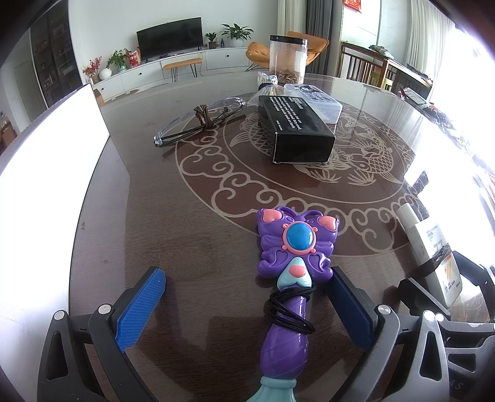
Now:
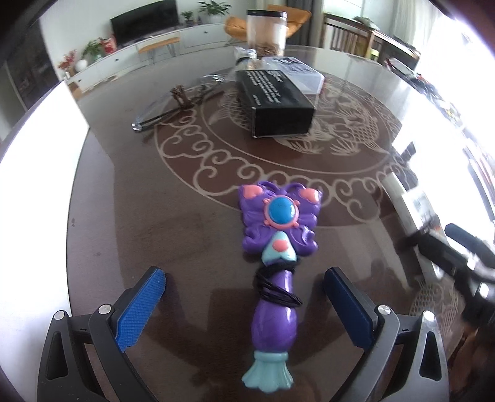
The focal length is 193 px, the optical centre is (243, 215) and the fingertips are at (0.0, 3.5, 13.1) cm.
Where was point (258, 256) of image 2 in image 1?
[273, 281]
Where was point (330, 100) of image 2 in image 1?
[348, 130]
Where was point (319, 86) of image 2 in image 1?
[338, 115]
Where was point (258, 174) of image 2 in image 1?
[276, 199]
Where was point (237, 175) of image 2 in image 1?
[256, 199]
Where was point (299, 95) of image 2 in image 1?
[320, 123]
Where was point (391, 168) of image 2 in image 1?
[405, 199]
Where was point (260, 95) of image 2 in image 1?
[283, 121]
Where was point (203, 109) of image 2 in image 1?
[224, 130]
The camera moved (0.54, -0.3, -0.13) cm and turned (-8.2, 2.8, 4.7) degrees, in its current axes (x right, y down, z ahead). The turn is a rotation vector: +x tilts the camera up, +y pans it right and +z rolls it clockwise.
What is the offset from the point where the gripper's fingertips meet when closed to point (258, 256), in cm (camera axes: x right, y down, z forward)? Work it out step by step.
Same point in image 1: (273, 281)
Lens distortion: small
Corrected for the turn = (273, 281) rotated by (8.2, -2.8, -4.7) degrees = (266, 249)
Disparity in x = 266 - 258 = 8 px, too small to triangulate
Estimated depth ≈ 11.8 cm
Right of the camera = (x - centre x) · depth / focal length = (258 - 243) · 11.8 / 193 = 0.9 cm
Down from the camera = (y - centre y) · depth / focal length = (256 - 215) · 11.8 / 193 = 2.5 cm
From the fingertips = (right, down, depth) - fingertips = (0.9, 2.5, 11.8) - (0.0, 3.5, 13.1) = (0.9, -1.0, -1.3) cm
Would the fingertips close on that exact spot? maybe
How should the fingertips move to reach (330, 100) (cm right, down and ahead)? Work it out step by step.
Same point in image 1: (348, 130)
Lens distortion: too large to triangulate
Estimated depth ≈ 20.7 cm
Right of the camera ≈ 11.9 cm
Down from the camera ≈ -15.5 cm
From the fingertips = (right, down, depth) - fingertips = (11.9, -15.5, 20.7) - (0.0, 3.5, 13.1) = (11.9, -19.0, 7.6) cm
Would the fingertips close on that exact spot? no
